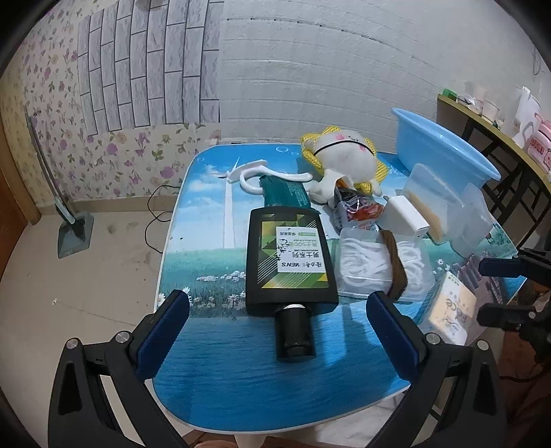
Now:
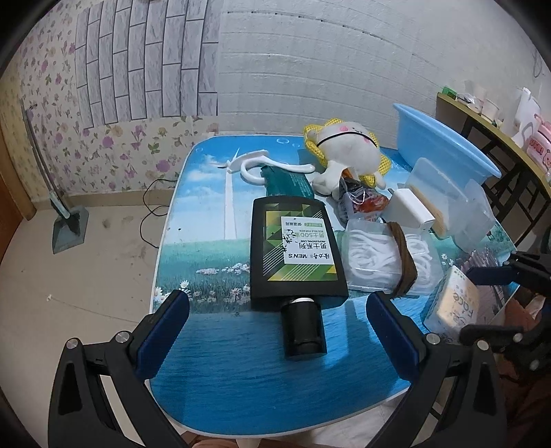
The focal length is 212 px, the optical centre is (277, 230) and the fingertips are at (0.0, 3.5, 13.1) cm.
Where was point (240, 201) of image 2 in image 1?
[239, 211]
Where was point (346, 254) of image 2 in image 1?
[338, 262]
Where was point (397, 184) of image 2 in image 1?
[395, 190]
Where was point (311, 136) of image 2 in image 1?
[308, 145]
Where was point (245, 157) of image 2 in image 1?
[244, 167]
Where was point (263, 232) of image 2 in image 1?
[259, 241]
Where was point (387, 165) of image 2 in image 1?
[384, 171]
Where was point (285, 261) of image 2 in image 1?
[279, 270]
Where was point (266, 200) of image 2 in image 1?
[263, 211]
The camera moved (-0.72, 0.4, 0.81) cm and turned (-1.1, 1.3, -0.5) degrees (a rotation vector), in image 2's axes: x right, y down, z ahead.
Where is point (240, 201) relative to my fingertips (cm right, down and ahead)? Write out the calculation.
Same point in image 1: (239, 211)
Lens distortion: small
Corrected for the turn = (239, 211) rotated by (1.1, -1.3, 0.5) degrees = (234, 206)
Parallax in x = 234 - 240 = -6 px, too small to triangulate
Depth by eye ≈ 19.9 cm
Right of the camera = (x - centre x) * depth / focal length = (240 - 277) * 19.9 / 212 = -3.5 cm
Down from the camera = (y - centre y) * depth / focal length = (201 - 230) * 19.9 / 212 = -2.7 cm
Offset = (right, down, depth) - fingertips = (-3.5, -2.7, 19.9) - (0.0, 3.5, 13.1) = (-3.5, -6.2, 6.8) cm
Would the fingertips close on that exact spot? no
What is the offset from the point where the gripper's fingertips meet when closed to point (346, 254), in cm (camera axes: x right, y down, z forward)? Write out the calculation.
Same point in image 1: (338, 262)
Lens distortion: small
Corrected for the turn = (338, 262) rotated by (1.1, -1.3, 0.5) degrees = (332, 258)
Parallax in x = 332 - 346 = -14 px
Pixels from centre = 332 - 277 = 55 px
Depth = (focal length * move right - pixels from centre * move ahead) / parallax = (212 * (-0.72) - 55 * 0.81) / (-14) = (-152.64 - 44.55) / (-14) = -197.19 / (-14) = 14.1 cm
Right of the camera ≈ 4.8 cm
Down from the camera ≈ 1.6 cm
Offset = (right, down, depth) - fingertips = (4.8, 1.6, 14.1) - (0.0, 3.5, 13.1) = (4.8, -1.9, 1.0) cm
Would the fingertips close on that exact spot? maybe
